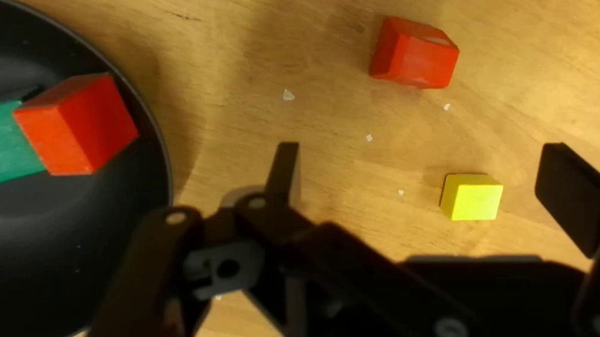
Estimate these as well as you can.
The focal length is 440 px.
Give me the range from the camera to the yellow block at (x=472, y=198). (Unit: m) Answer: Around 0.311 meters.
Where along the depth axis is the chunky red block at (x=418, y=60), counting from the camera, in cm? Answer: Maybe 25.4 centimeters.
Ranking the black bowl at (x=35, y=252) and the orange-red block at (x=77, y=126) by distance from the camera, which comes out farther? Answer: The black bowl is the farther one.
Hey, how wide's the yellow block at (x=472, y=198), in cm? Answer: Just about 4.3 centimeters.
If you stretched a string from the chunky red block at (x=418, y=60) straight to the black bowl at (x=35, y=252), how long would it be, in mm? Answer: Just about 239 millimeters.
